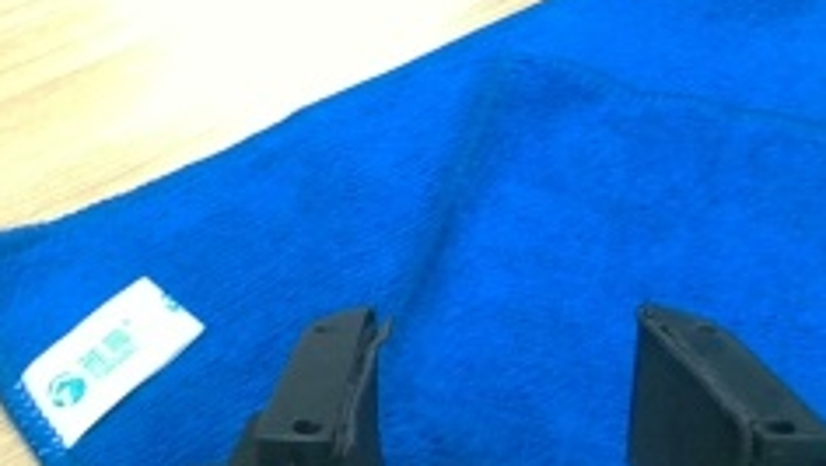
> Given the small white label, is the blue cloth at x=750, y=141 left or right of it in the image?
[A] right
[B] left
A
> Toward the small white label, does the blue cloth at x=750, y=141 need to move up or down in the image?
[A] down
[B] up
A
